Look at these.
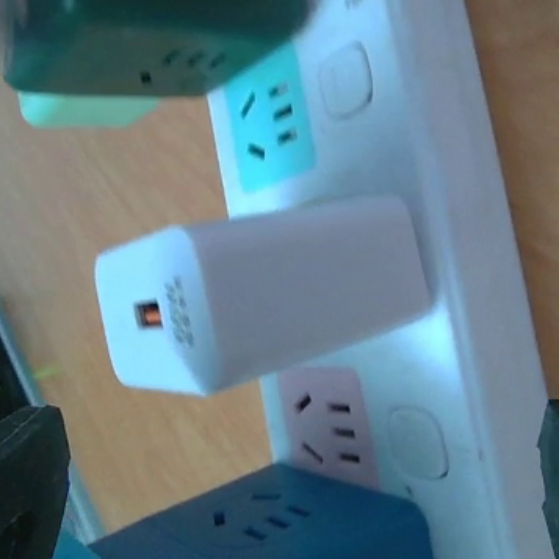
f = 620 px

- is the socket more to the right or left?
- right
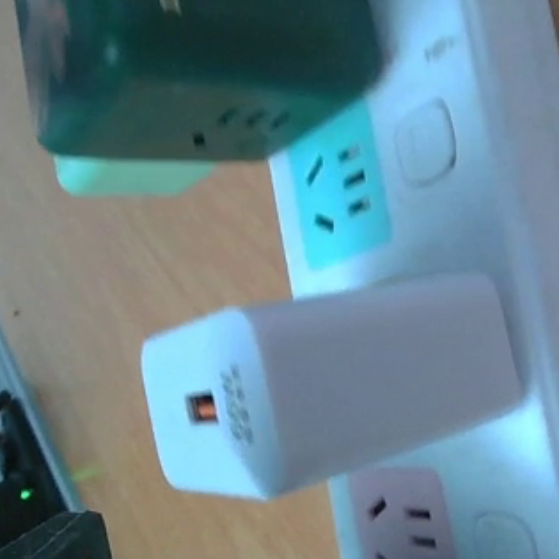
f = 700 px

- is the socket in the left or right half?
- right
